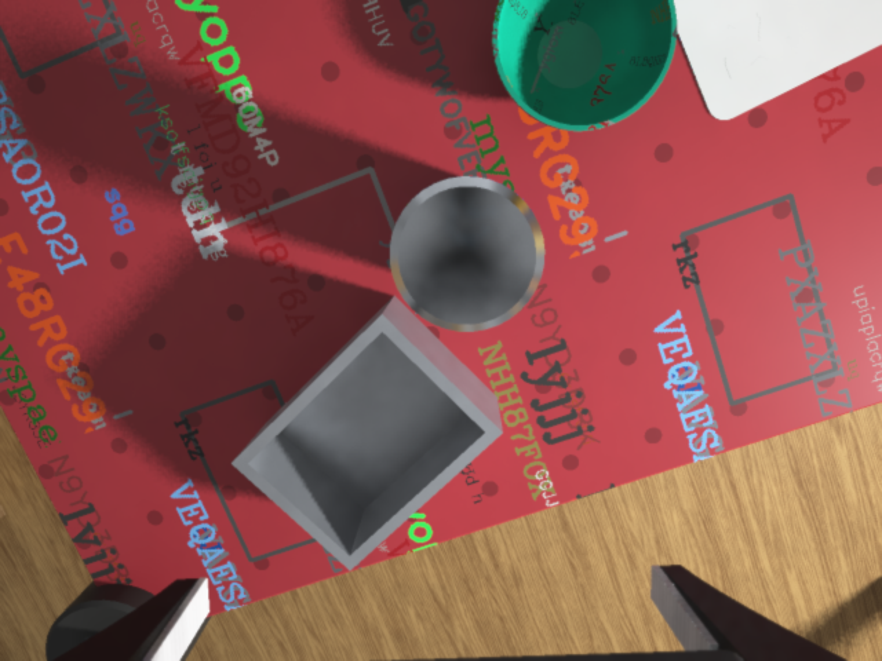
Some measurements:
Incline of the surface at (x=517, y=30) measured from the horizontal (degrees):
52
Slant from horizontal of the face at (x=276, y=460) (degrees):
90
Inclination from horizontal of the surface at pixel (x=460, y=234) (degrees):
0
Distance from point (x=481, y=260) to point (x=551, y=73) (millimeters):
158
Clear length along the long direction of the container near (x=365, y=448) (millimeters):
108
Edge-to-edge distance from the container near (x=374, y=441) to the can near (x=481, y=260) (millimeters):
23
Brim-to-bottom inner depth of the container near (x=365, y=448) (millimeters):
55
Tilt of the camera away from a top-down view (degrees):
12
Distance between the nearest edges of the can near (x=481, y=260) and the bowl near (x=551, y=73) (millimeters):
40
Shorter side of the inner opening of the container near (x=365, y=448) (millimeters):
79
